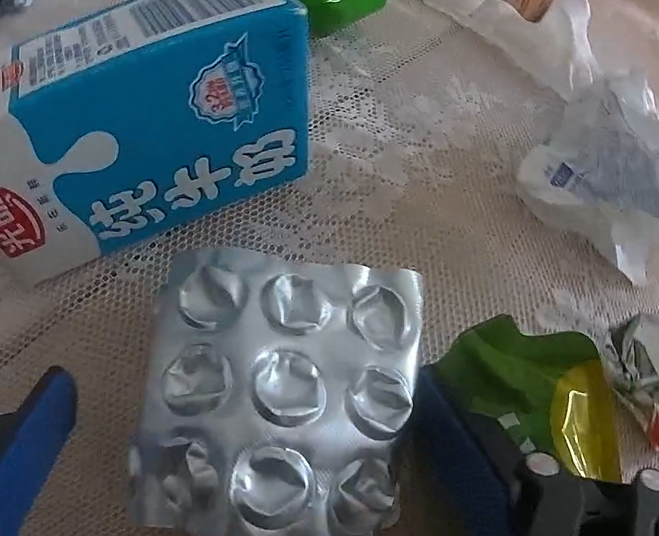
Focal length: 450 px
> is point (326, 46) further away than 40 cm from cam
No
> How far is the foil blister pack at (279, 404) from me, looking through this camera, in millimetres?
It's 92 mm away.
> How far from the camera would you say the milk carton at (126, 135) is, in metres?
That's 0.099 m.
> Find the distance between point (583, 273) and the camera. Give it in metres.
The depth is 0.158 m.
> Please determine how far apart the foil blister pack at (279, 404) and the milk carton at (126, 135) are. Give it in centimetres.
approx 7.4 cm
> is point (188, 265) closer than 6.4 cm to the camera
No
